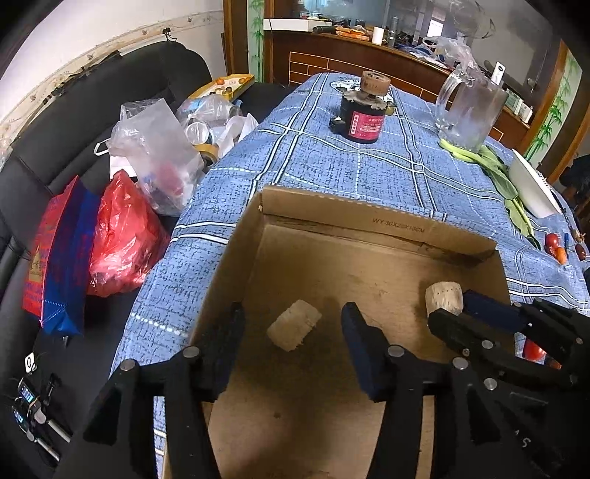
**What's the as-the-crow-flies distance from the surface at 287,266 to the surface at 157,354? Tell me briefly.**
From the surface at 287,266 to the surface at 157,354 it is 107 mm.

**Taking the surface at 157,354 as the reference, how far behind it is the surface at 287,266 in depth? Tell me briefly.**
The surface at 287,266 sits deeper in the scene than the surface at 157,354, by 47 mm.

**Give the depth of the surface at 218,178 relative to the camera. Tell me briefly.**
The distance from the camera to the surface at 218,178 is 194 mm.

**So how far away from us is the surface at 397,295 in this picture? Tell me briefly.**
The range from the camera to the surface at 397,295 is 148 mm.

